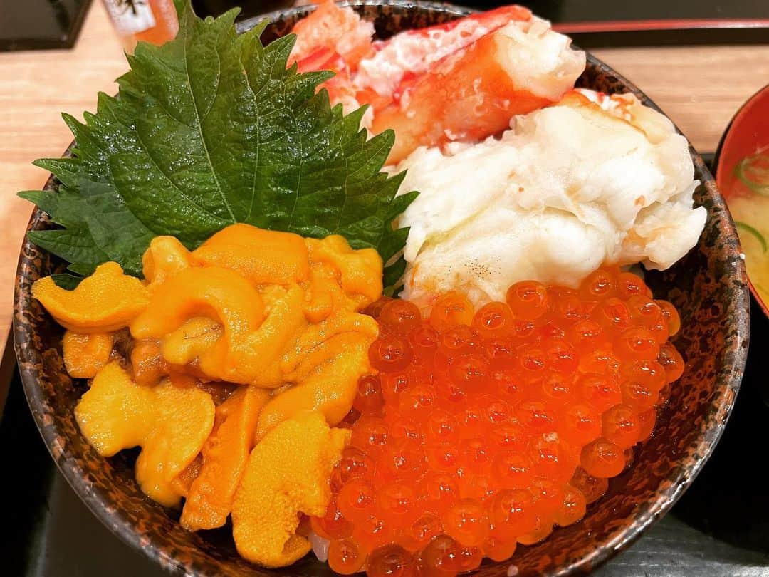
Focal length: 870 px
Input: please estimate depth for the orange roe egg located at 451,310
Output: Around 152 millimetres.
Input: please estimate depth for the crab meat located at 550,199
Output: Around 162 millimetres.
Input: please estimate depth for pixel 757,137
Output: Around 198 millimetres.
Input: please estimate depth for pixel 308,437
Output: Around 139 millimetres.
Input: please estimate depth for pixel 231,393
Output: Around 153 millimetres.
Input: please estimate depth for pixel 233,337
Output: Around 143 millimetres.
